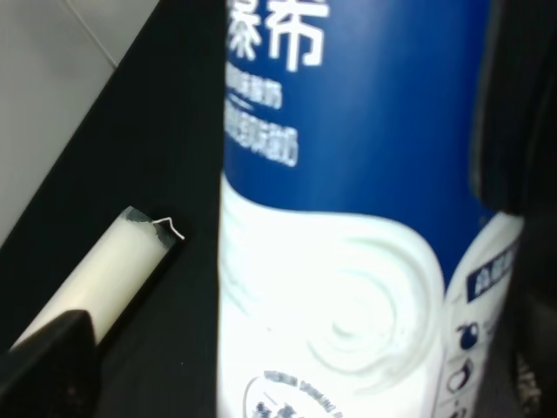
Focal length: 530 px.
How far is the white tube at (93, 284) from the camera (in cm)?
40.0
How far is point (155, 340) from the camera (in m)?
0.415
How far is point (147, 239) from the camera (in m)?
0.401
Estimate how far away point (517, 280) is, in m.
0.343
